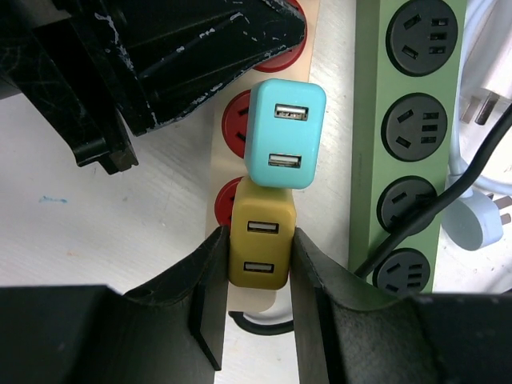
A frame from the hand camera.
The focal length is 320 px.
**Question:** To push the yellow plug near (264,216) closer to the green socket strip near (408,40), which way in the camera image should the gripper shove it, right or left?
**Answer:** right

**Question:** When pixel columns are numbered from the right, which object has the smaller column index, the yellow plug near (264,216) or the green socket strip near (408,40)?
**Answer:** the green socket strip

